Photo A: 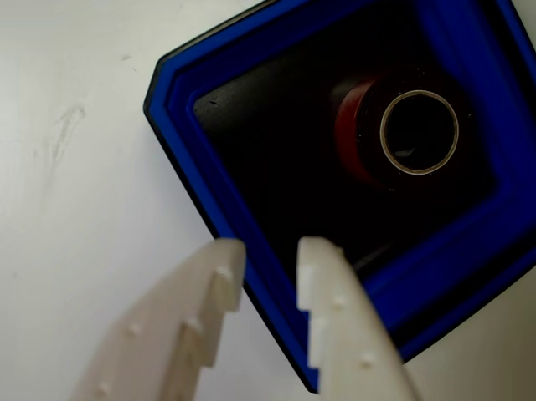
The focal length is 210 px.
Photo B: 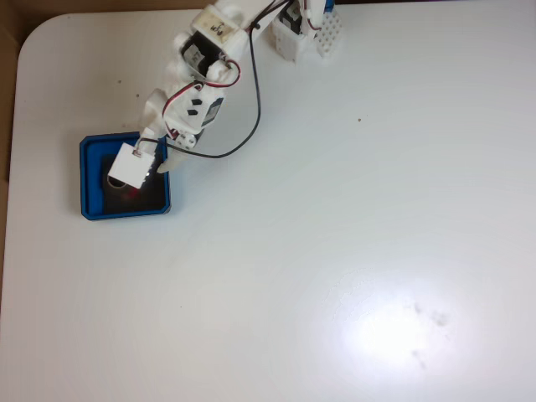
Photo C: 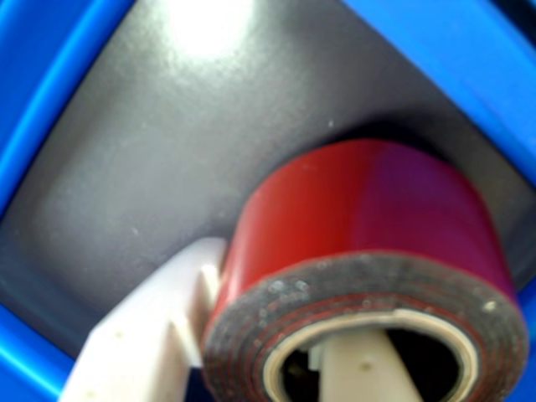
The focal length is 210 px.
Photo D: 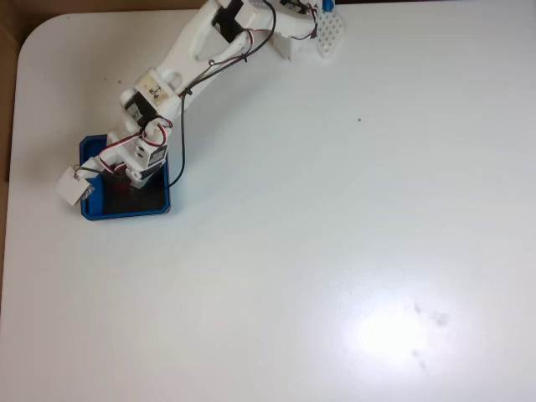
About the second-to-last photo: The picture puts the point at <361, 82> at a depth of 104 millimetres.
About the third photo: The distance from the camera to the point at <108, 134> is 119 millimetres.
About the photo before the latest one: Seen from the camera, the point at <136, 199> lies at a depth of 130 millimetres.
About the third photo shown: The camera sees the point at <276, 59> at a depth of 103 millimetres.
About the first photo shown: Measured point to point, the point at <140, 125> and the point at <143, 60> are 43 millimetres apart.
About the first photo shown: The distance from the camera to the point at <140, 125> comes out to 141 millimetres.
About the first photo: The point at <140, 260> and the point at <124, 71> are 130 millimetres apart.
